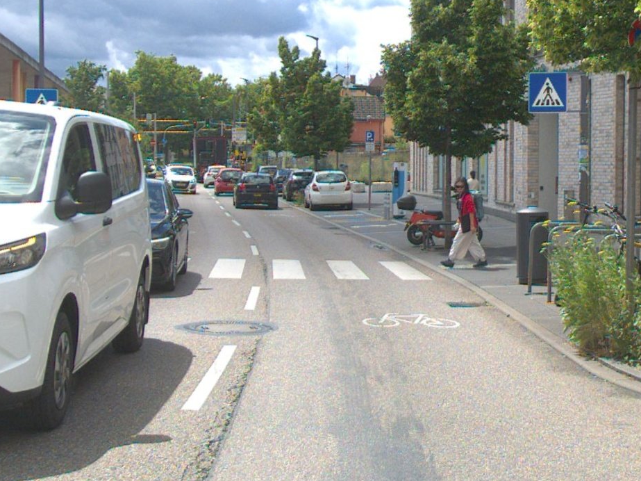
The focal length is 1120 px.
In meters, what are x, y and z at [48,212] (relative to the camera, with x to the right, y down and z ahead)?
(-1.59, -0.16, 6.82)

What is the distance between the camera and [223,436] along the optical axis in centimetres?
696

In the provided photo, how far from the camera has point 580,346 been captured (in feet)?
33.2

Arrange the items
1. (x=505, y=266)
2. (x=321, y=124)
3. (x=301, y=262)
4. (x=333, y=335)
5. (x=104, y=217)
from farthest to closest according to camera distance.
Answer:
1. (x=321, y=124)
2. (x=301, y=262)
3. (x=505, y=266)
4. (x=333, y=335)
5. (x=104, y=217)

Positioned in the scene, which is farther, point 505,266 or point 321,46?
point 321,46

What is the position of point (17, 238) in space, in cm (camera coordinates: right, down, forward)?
(-167, -2, 645)

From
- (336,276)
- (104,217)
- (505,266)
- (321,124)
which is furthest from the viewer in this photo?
(321,124)

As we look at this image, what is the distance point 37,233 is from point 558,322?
264 inches

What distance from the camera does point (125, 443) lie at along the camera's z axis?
22.1 feet

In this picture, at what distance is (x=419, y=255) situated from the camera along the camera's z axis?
22.5m

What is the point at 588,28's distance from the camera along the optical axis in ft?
33.1

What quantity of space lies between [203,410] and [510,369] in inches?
111

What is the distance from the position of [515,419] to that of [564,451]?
2.85 ft

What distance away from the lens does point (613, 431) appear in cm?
693

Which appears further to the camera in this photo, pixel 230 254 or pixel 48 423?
pixel 230 254

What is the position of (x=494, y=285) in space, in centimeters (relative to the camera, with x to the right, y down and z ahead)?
(248, 62, 1596)

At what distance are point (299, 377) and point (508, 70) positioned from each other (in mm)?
15033

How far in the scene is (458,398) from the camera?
26.2ft

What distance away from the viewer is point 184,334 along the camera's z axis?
10992 mm

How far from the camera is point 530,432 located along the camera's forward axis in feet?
22.8

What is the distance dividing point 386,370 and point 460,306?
495cm

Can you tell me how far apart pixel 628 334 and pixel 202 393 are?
3.69 meters

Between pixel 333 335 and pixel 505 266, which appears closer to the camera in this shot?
pixel 333 335
